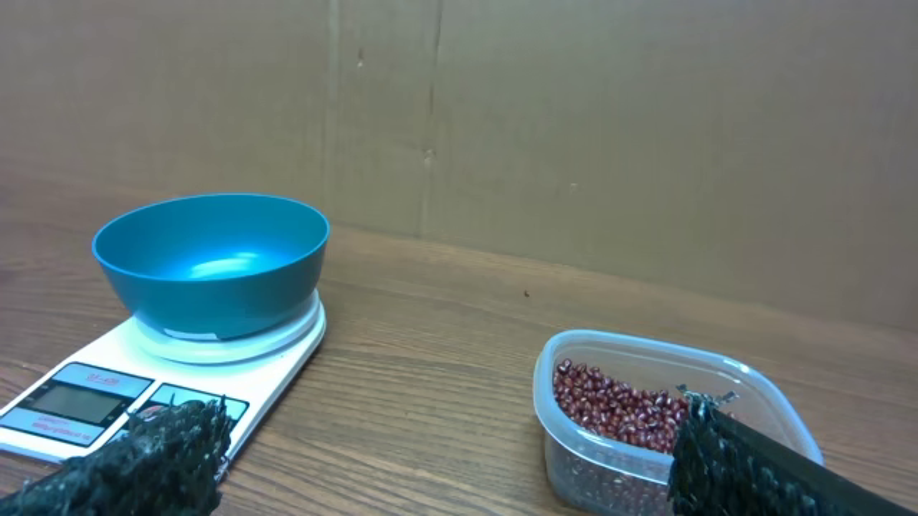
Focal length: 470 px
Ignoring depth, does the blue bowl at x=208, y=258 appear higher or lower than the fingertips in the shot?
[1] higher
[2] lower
[1] higher
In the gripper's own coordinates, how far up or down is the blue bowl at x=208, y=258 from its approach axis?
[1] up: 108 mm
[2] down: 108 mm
[2] down: 108 mm
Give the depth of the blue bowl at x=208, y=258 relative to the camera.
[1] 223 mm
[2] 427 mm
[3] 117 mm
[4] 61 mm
[2] 427 mm
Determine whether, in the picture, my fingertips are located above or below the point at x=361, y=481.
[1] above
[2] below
[1] above
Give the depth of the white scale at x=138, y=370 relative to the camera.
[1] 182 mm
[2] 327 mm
[2] 327 mm
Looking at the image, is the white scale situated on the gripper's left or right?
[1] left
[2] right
[1] left
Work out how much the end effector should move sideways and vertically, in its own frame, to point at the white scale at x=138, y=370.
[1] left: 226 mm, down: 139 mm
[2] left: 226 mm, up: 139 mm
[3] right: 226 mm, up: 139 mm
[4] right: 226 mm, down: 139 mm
[1] left: 226 mm, down: 139 mm
